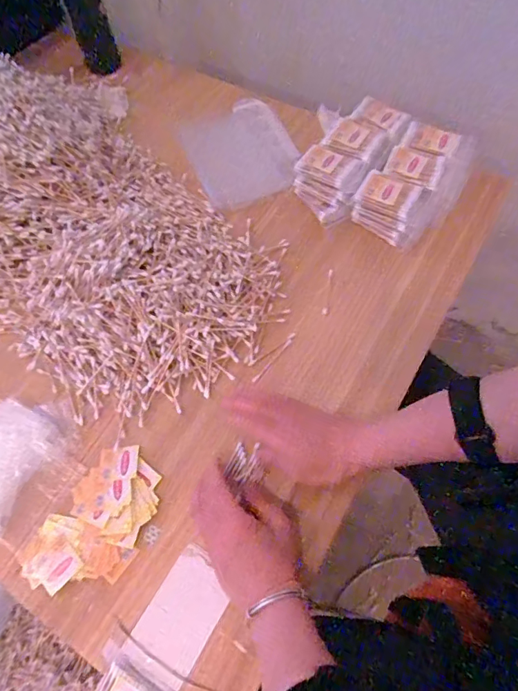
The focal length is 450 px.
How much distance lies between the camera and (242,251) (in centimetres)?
62.6

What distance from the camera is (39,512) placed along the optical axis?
48.2cm

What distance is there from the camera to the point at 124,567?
18.03 inches

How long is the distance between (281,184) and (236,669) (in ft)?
2.006

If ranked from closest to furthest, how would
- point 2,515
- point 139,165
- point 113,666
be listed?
1. point 113,666
2. point 2,515
3. point 139,165

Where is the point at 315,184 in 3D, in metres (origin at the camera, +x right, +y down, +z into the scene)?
(0.080, -0.227, 0.640)

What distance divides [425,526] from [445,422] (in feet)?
0.297

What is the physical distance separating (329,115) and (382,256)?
1.017 ft

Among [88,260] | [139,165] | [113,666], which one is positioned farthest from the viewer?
[139,165]

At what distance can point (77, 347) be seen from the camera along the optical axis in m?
0.548

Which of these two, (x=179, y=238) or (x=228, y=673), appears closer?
(x=228, y=673)

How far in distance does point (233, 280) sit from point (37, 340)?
258 millimetres

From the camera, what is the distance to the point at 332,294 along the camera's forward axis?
60.7 cm

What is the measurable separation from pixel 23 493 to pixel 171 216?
0.398 meters

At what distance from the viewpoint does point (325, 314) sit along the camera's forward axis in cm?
59.5

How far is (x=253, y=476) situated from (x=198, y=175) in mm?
473

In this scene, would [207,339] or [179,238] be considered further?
[179,238]

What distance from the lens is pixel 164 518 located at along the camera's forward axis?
1.557 ft

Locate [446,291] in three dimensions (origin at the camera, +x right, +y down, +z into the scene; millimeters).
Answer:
(241, -69, 581)

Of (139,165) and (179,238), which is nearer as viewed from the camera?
(179,238)

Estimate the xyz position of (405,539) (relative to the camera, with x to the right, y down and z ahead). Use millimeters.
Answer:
(122, 161, 377)

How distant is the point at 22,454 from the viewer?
49.9 cm

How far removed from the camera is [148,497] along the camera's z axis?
1.582ft
